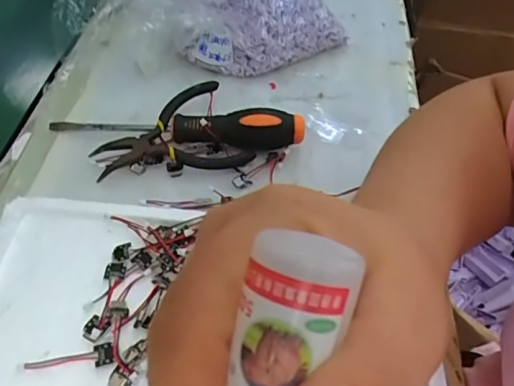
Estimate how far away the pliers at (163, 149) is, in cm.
37.3
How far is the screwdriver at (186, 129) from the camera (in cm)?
38.2
